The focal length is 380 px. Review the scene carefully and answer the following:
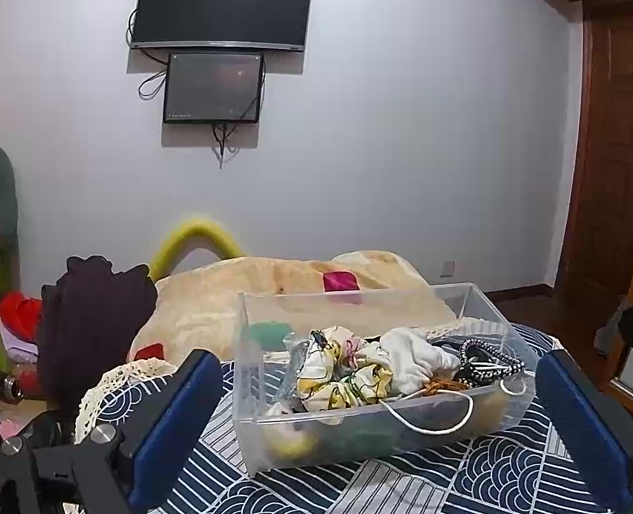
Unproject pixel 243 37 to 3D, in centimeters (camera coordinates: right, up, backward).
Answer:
(-32.6, 86.7, -133.6)

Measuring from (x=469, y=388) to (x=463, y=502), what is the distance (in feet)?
0.316

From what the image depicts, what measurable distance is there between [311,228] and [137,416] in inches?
65.47

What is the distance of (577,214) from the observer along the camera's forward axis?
1945mm

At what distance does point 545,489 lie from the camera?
23.5cm

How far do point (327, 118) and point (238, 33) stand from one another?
54.1 cm

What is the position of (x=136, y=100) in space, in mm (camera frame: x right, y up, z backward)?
(-771, 628, -1366)

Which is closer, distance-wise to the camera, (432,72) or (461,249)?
(432,72)

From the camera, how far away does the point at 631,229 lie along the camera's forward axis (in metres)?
1.537

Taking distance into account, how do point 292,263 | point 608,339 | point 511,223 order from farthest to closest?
point 511,223 → point 608,339 → point 292,263

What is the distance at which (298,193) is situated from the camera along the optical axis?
1670 mm

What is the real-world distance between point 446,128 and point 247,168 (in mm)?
985

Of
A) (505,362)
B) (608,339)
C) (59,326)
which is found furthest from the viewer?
(608,339)

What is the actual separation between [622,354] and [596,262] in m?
0.889

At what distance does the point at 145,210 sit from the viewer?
4.992 ft

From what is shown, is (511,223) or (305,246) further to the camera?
(511,223)

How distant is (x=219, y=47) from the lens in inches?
52.76

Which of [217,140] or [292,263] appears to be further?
[217,140]

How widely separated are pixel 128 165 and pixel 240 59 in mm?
630

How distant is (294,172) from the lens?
1.635 m

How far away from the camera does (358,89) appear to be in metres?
1.579

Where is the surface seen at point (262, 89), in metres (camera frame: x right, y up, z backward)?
(-0.246, 0.693, -1.487)

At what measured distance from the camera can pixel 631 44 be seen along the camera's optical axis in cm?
133.6
